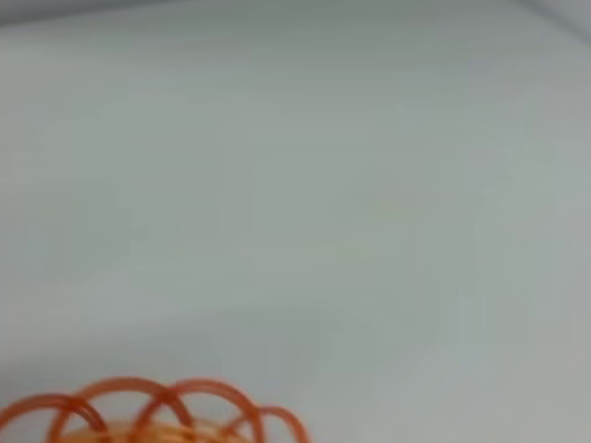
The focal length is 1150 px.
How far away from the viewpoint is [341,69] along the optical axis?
2.277ft

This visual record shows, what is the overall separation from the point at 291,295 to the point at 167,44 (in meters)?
0.31

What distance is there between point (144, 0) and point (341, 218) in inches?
13.73

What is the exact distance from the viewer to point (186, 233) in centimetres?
53.1

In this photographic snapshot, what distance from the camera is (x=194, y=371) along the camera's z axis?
44.0cm

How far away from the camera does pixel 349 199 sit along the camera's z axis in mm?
553

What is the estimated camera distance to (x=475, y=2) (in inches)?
30.97

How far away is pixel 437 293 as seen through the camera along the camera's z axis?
48.2cm

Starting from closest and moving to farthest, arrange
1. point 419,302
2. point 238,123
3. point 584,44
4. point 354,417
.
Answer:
point 354,417
point 419,302
point 238,123
point 584,44

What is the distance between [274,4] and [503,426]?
18.19 inches

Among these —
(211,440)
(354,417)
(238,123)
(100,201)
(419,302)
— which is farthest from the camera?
(238,123)

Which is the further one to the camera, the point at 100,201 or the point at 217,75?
the point at 217,75

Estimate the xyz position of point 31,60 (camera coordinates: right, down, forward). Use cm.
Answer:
(-16.7, -10.2, 72.6)

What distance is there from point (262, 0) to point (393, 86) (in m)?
0.18

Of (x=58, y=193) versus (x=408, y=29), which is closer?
(x=58, y=193)

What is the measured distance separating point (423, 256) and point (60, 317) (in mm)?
158

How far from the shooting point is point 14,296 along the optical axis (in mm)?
489

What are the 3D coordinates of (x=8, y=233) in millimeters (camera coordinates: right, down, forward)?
(-134, 6, 537)

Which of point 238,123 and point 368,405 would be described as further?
point 238,123

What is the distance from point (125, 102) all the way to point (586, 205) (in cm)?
27.1

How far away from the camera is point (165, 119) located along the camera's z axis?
0.64 metres

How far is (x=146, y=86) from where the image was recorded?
0.68 meters

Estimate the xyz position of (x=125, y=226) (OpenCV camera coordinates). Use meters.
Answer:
(-0.080, 0.002, 0.539)
